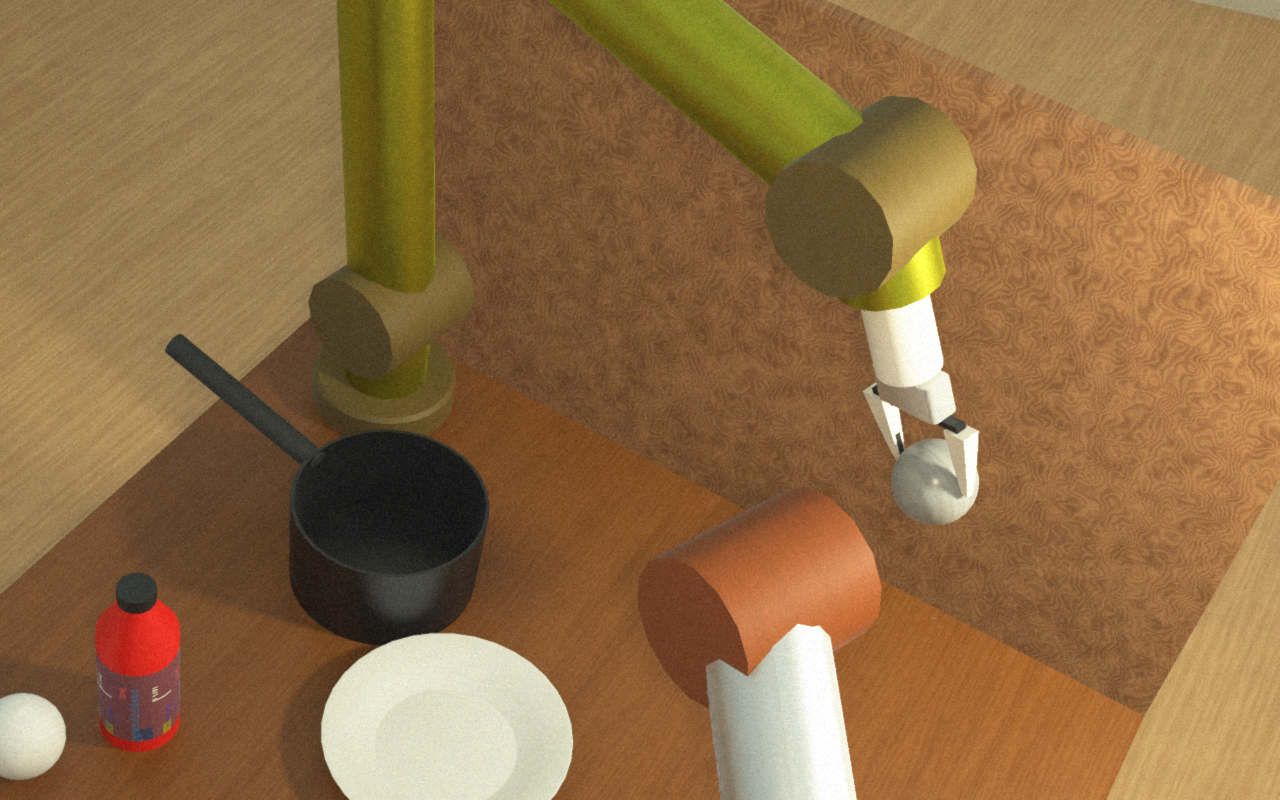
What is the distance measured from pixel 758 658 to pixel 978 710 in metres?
0.611

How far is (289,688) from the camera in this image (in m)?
1.649

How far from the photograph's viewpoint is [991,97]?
167.4 centimetres

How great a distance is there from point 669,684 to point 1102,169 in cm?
57.6

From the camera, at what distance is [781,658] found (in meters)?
1.201

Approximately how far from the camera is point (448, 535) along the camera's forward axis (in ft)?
5.876

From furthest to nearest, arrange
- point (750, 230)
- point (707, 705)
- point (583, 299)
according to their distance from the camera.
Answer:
point (583, 299) > point (750, 230) > point (707, 705)

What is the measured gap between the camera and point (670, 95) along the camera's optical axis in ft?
4.599

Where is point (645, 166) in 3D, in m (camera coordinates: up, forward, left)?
(0.226, 1.906, -0.005)

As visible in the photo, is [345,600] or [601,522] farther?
[601,522]

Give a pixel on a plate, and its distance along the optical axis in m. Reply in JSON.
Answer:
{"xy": [446, 724], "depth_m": 1.644}

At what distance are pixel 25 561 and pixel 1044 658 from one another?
129.5cm

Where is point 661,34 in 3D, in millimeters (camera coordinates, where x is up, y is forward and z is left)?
(257, 1385, -15)

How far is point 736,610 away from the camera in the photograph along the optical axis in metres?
1.191

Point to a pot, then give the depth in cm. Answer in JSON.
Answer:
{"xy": [369, 520], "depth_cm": 178.8}

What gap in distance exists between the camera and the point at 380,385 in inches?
72.61

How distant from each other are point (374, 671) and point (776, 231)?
0.550 metres

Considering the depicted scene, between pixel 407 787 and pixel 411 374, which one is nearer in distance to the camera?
pixel 407 787

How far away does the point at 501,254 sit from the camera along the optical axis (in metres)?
2.072
